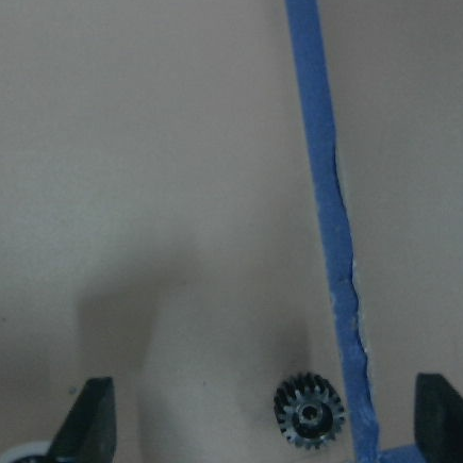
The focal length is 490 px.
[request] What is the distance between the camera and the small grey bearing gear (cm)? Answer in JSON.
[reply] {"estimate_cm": 16.3}
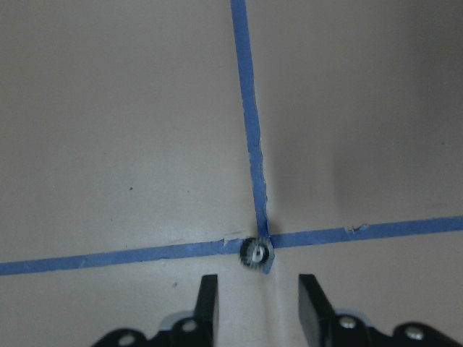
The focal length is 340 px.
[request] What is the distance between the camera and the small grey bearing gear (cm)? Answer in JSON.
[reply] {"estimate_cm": 24.0}
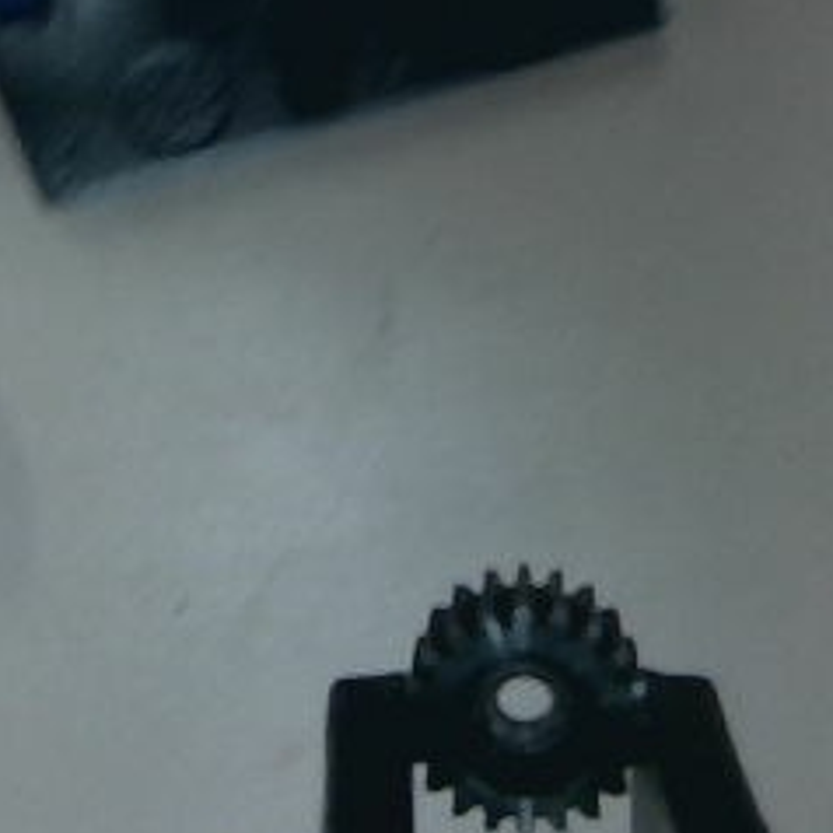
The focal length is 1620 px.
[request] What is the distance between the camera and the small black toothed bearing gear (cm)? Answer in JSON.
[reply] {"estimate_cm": 14.9}
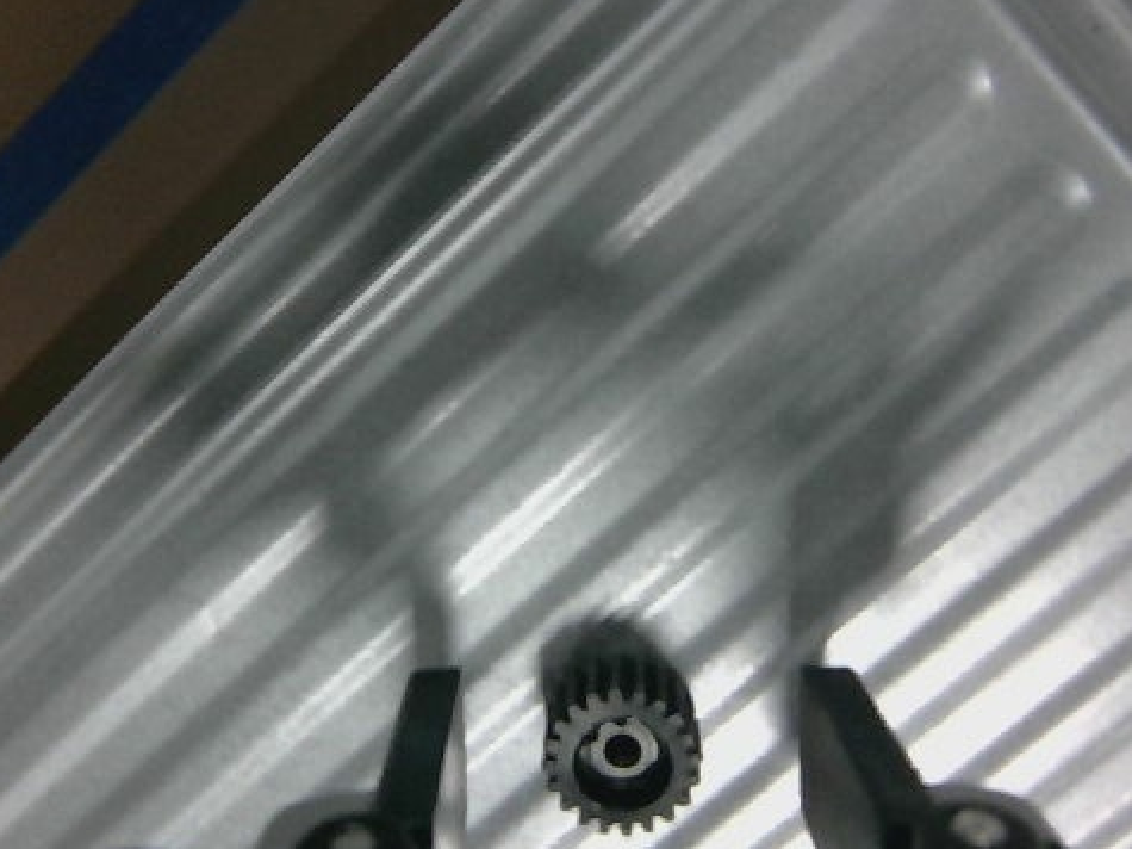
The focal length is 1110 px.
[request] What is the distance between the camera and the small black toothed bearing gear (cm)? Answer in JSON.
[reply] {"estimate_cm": 15.7}
